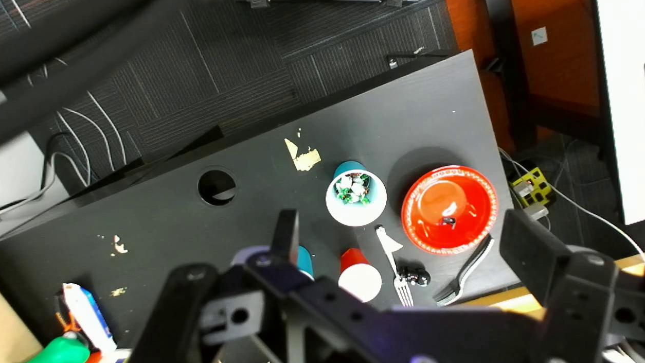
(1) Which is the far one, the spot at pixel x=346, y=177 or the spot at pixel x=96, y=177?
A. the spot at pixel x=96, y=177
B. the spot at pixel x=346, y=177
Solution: A
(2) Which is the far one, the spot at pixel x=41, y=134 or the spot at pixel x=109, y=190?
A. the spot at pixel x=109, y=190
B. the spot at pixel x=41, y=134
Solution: B
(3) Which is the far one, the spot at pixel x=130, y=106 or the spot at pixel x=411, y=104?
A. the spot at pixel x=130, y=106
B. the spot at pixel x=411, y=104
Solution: A
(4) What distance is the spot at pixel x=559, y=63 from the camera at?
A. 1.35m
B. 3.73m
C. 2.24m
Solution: A
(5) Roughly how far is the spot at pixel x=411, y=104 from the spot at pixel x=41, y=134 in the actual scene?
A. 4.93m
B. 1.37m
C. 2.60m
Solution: B
